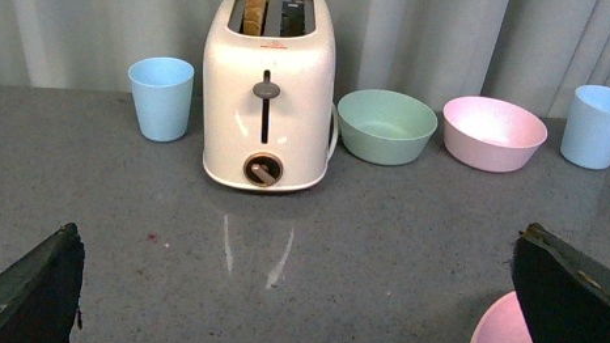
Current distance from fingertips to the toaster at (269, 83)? Around 14.7 inches, I'd say.
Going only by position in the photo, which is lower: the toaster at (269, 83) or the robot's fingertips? The robot's fingertips are lower in the photo.
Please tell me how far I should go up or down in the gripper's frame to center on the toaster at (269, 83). The gripper should go 5.0 inches down.
